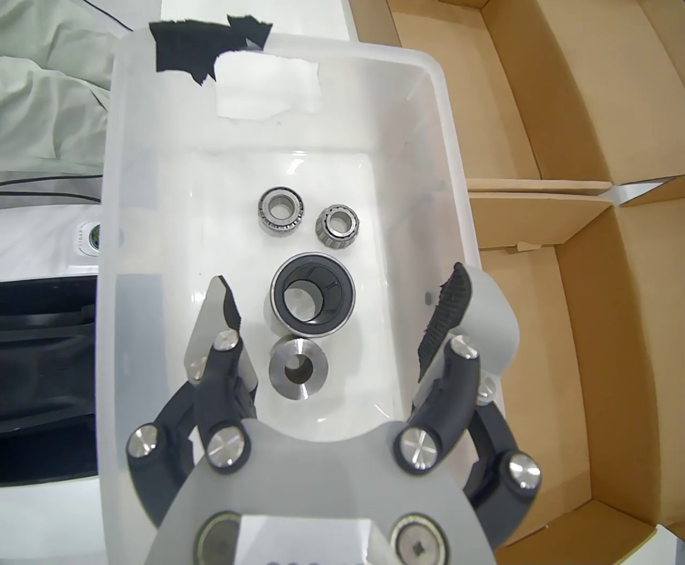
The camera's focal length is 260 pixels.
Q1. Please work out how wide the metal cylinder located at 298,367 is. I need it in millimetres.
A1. 37 mm.

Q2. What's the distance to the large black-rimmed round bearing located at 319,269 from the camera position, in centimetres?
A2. 16.8 cm.

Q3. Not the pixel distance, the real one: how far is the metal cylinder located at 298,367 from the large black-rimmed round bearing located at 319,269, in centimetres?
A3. 6.5 cm.

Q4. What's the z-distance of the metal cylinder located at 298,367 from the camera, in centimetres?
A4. 16.7 cm.

